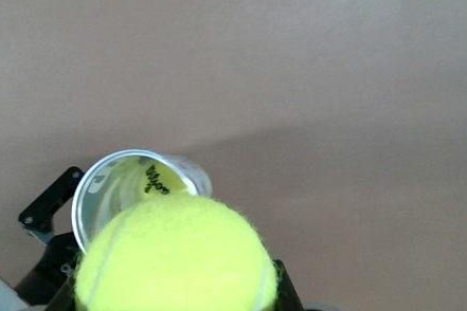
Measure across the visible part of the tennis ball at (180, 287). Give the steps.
Physical size ≈ 6.1 cm
Edges: (75, 287), (275, 287)
Size in the image = 275 - 75 = 200 px
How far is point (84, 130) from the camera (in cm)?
43.8
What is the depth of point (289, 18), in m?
0.43
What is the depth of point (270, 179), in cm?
44.8
